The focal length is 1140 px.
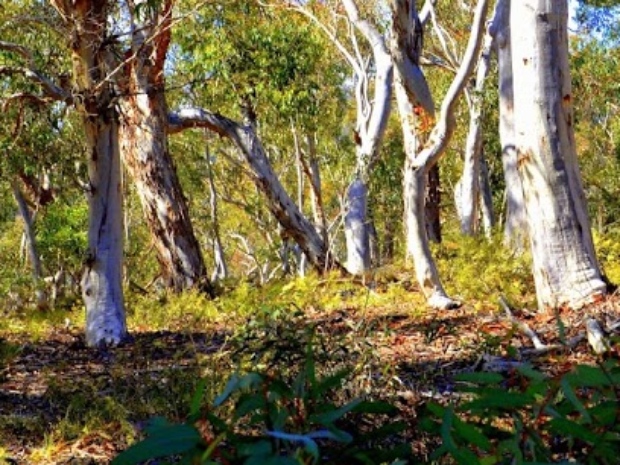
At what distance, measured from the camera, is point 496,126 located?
2192 cm

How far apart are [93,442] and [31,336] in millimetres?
3815

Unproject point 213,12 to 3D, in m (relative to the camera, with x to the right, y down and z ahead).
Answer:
(-1.19, -2.72, 14.10)

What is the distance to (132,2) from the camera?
8192 mm

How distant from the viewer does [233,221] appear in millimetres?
32939

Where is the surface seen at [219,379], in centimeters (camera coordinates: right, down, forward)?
(-41, 68, 531)

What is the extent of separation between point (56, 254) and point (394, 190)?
7186 millimetres

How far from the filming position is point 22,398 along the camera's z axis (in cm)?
589

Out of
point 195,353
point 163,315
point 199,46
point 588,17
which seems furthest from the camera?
point 588,17

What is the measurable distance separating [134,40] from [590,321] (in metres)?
3.78

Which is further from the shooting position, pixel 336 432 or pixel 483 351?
pixel 483 351

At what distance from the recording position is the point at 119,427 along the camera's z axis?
16.1 feet

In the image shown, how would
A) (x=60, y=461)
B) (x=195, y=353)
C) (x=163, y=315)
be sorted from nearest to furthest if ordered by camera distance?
1. (x=60, y=461)
2. (x=195, y=353)
3. (x=163, y=315)

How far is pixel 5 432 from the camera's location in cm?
499

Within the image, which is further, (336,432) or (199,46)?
(199,46)

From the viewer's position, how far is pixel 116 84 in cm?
737

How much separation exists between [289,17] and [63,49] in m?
6.81

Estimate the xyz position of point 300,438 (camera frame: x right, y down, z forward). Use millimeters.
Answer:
(-9, 208, 1154)

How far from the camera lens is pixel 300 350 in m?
4.86

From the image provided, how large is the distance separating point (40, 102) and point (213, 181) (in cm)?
1821

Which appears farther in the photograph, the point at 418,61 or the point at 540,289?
the point at 418,61

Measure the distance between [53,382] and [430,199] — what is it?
34.2ft

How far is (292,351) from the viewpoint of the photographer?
199 inches
